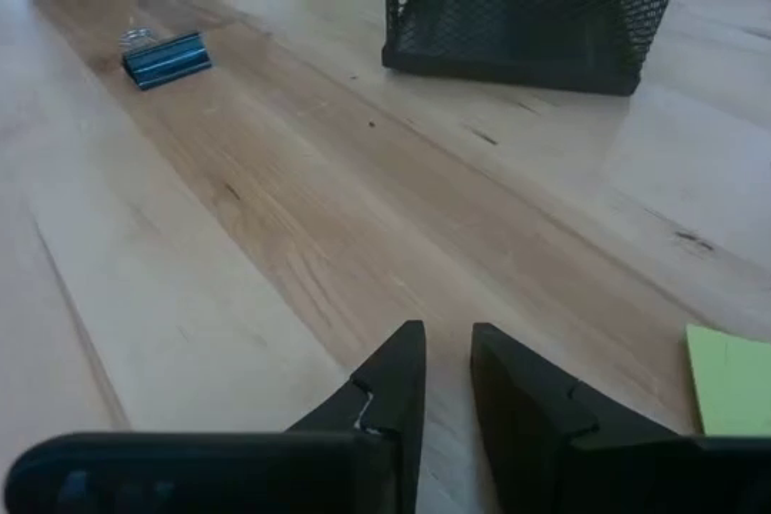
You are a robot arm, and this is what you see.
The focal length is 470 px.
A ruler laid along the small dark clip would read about 3 cm.
